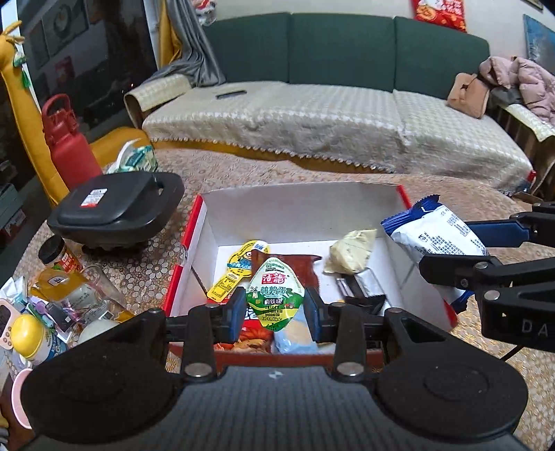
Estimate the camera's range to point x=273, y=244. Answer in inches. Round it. 16
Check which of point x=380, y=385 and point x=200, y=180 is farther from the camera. point x=200, y=180
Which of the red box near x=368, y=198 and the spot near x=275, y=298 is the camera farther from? red box
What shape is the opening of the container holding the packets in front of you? The opening is rectangular.
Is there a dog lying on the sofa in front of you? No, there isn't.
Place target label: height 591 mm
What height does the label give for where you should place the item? The label gives a height of 591 mm.
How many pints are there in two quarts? There are four pints in two quarts.
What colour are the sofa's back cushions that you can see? Dark green.
